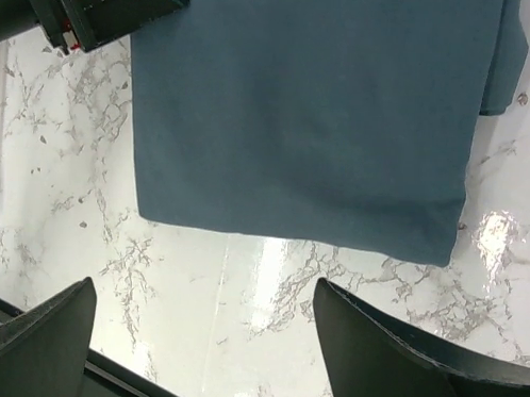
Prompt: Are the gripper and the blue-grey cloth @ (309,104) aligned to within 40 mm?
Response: Nope

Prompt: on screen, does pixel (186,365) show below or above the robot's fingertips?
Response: Below

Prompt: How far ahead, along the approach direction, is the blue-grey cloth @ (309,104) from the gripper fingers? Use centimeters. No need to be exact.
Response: About 17 cm

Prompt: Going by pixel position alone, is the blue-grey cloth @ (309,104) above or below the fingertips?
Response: Above

